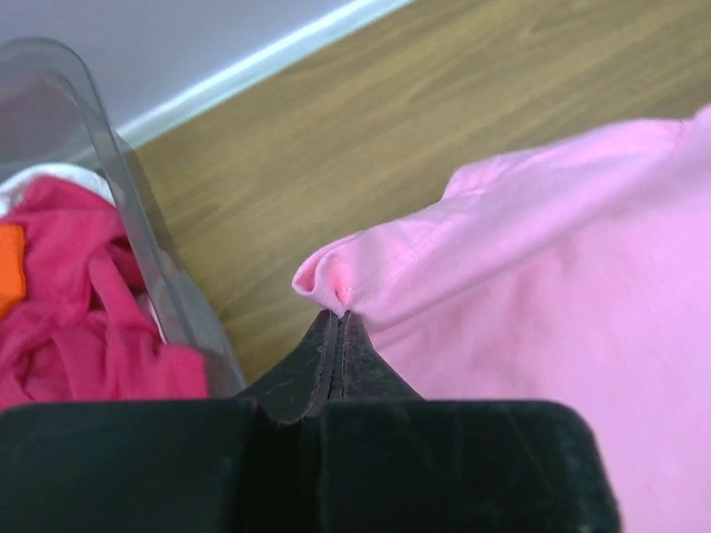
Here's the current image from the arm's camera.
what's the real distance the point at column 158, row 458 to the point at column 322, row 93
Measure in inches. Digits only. 12.1
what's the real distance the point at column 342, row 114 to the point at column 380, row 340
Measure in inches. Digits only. 6.5
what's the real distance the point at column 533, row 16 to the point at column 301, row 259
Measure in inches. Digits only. 9.2
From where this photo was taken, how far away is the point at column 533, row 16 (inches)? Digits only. 11.7
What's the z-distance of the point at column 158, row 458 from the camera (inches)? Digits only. 1.2
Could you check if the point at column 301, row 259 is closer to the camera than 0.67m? yes
